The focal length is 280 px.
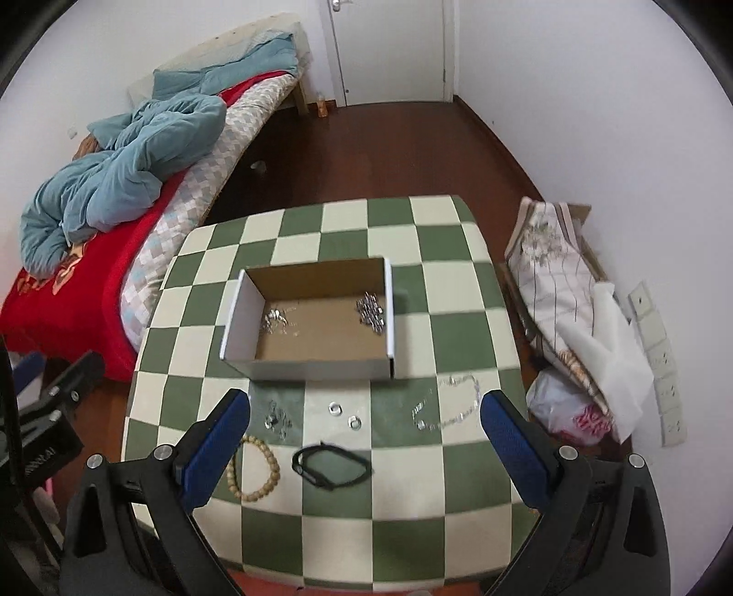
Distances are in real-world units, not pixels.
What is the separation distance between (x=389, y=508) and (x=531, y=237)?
0.711m

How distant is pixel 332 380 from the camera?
1.056ft

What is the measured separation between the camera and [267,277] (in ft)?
1.145

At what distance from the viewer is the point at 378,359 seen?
26.1cm

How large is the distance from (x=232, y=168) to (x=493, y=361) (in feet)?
2.911

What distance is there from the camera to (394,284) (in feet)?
1.268

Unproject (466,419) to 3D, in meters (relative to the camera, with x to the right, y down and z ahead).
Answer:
(0.114, 0.120, 0.287)

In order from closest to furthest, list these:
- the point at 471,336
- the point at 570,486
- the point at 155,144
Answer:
the point at 570,486 < the point at 471,336 < the point at 155,144

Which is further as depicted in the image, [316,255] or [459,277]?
[316,255]

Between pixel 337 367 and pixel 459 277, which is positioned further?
pixel 459 277

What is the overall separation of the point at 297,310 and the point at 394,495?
0.264 m

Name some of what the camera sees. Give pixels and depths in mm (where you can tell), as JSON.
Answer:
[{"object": "green-and-cream checkered table", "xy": [449, 294], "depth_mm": 370}, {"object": "silver chain", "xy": [451, 404]}, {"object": "wooden bead bracelet", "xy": [256, 472]}, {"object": "open cardboard box", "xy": [316, 362], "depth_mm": 271}, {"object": "black band", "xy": [332, 470]}]

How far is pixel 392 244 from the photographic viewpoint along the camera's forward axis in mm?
423

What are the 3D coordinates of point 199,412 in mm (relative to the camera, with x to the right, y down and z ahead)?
(-222, 135, 317)

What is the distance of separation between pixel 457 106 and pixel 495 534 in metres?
2.548

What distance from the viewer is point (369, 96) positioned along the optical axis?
1791mm

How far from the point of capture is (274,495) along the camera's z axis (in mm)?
262

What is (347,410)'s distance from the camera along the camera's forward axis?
1.009 feet
